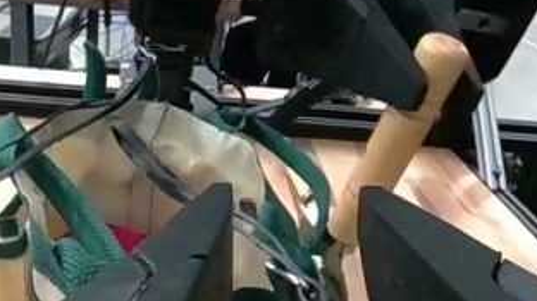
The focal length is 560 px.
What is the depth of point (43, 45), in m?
1.817
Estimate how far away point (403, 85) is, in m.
0.183
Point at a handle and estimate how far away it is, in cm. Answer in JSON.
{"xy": [443, 59], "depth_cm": 18.0}
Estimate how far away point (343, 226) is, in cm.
22.6
